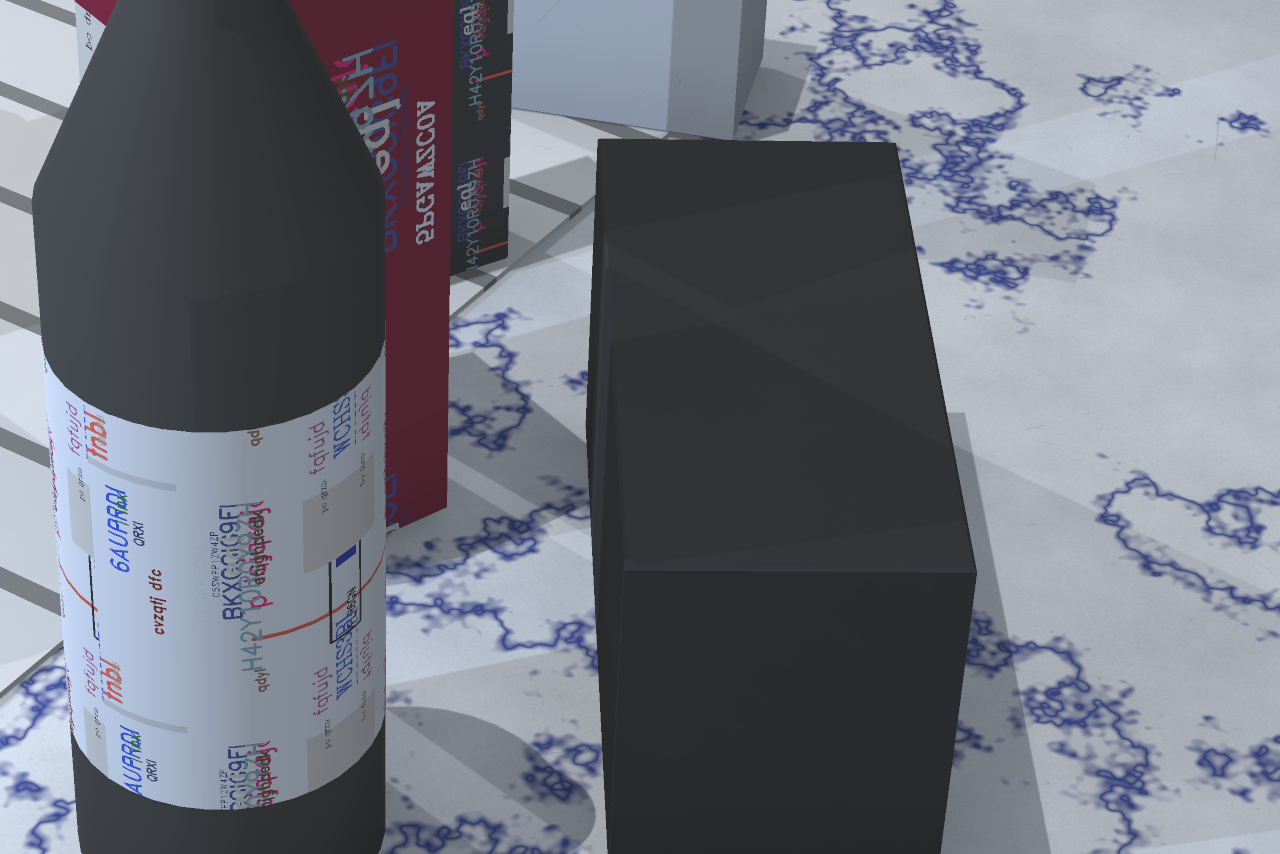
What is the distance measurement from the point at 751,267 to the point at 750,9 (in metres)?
0.238

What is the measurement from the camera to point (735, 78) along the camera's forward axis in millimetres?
1113

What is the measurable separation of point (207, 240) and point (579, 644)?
23.8 centimetres

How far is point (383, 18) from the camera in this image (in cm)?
86.0

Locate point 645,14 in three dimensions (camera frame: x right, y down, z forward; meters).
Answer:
(0.002, -0.130, 1.106)

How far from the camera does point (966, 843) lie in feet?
2.868

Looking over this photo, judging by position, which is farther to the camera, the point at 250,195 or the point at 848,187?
the point at 848,187

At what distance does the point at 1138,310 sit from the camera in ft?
3.492

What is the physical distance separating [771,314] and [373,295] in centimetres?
15.3

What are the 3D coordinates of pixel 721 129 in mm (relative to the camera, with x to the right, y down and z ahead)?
(26, -96, 1125)

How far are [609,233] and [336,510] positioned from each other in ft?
0.524

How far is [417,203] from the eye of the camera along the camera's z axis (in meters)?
0.900

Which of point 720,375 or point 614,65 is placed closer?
point 720,375

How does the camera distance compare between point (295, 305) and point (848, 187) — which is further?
point (848, 187)

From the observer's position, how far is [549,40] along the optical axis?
1.119m

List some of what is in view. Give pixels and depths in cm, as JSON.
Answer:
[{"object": "box", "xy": [770, 504], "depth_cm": 82.1}]

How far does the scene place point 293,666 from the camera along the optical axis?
795mm

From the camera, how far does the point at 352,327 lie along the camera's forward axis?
754 mm
